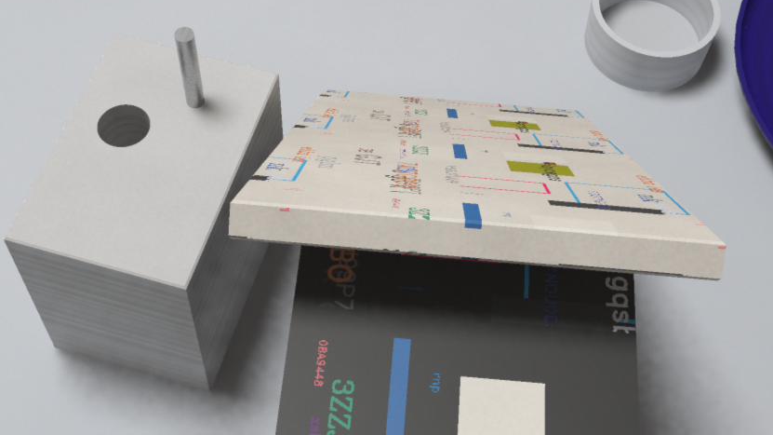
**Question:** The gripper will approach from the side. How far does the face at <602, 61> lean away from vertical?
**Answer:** 2°

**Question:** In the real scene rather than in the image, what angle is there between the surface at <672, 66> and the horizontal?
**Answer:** 88°

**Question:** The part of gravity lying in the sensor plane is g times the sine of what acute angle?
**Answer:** 32°

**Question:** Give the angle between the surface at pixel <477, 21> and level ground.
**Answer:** 0°

